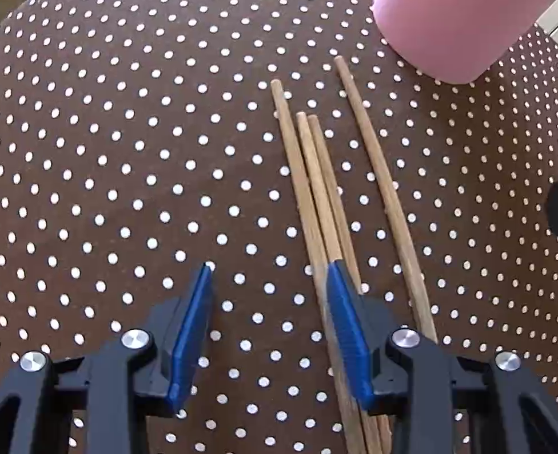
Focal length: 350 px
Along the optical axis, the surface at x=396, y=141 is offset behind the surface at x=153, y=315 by 2 in.
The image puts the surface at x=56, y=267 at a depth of 4 in.
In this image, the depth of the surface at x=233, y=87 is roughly 5 in.
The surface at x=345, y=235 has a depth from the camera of 5 in.
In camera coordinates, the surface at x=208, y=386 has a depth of 4 in.
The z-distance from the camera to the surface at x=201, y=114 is 5 in.
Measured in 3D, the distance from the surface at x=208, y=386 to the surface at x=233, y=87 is 4 in.
